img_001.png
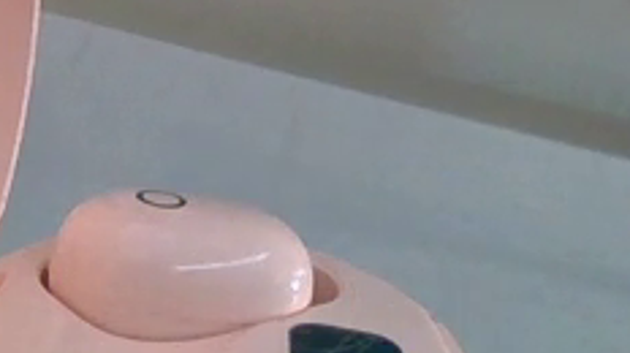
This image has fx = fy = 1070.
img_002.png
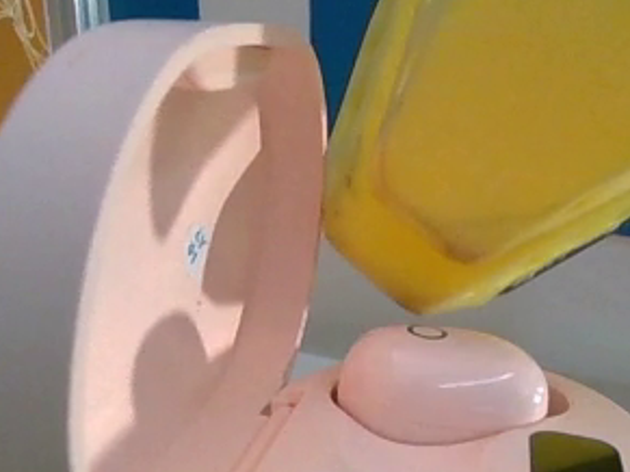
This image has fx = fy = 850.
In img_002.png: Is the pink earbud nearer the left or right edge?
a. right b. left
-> a
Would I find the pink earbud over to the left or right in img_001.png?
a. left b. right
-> a
